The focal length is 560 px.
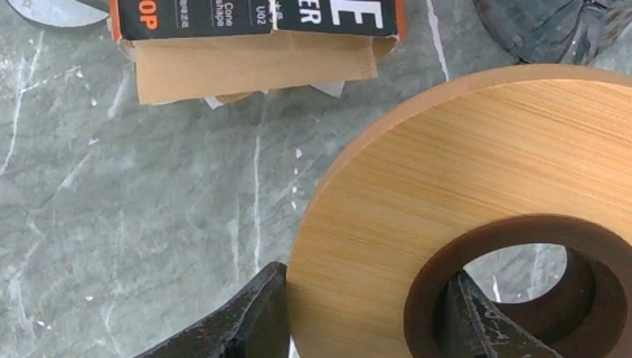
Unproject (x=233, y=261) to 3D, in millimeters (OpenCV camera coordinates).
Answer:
(-46, 47, 327)

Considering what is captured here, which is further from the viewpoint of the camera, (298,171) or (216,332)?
(298,171)

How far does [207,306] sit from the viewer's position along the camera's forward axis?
0.325 meters

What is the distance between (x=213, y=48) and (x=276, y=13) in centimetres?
3.5

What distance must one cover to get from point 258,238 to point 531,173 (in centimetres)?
23.2

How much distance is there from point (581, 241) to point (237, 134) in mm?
238

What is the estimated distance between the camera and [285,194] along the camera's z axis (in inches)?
13.05

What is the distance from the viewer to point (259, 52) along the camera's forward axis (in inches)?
11.12

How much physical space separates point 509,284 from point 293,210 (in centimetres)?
14.6

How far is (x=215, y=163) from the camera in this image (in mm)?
327

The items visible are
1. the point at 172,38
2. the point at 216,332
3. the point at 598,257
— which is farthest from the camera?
the point at 172,38

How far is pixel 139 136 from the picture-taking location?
32.3 cm

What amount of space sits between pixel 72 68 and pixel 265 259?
14.4cm

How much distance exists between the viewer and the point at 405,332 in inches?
5.34

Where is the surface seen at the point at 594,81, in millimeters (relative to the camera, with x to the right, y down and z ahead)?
(54, -19, 104)

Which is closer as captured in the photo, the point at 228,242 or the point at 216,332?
the point at 216,332

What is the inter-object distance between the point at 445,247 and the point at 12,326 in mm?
274

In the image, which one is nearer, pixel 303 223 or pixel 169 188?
pixel 303 223

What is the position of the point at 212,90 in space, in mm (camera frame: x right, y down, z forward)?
(-49, -43, 286)

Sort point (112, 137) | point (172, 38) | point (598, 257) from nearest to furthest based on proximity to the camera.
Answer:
point (598, 257), point (172, 38), point (112, 137)

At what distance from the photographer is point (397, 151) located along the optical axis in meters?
0.116

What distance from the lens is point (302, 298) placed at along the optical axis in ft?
0.446

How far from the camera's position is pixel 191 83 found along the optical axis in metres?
0.283
